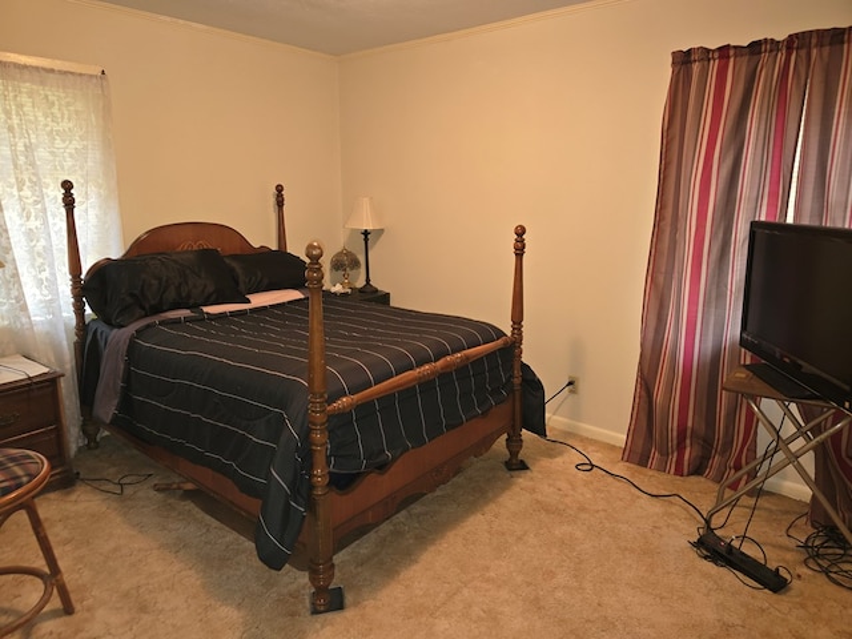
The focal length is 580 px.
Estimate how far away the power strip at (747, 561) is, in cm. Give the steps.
Endpoints: (698, 537), (786, 588)
True size: about 40.5 cm
Size in pixels = sqrt((786 - 698)^2 + (588 - 537)^2) = 102 px
Distance from the camera = focal length * true size / size in pixels = 580 * 40.5 / 102 = 230.3 cm
